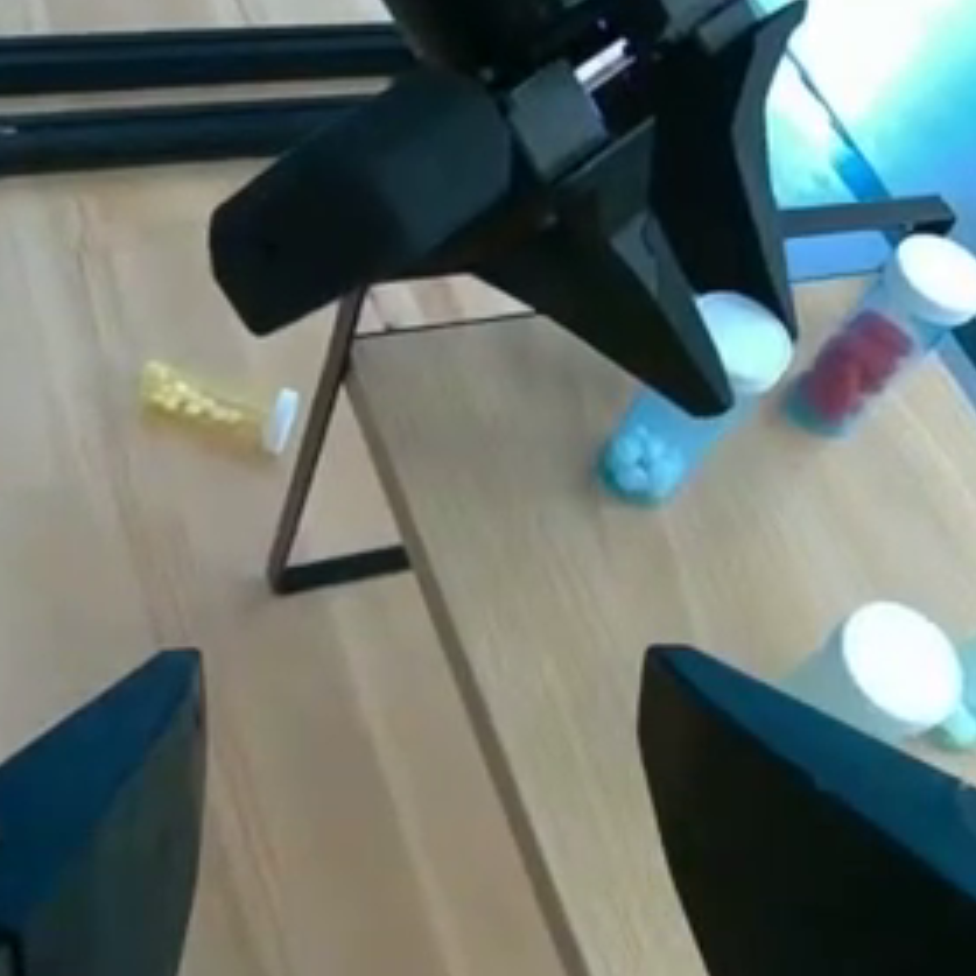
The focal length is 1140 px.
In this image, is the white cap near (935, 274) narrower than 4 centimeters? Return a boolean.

True

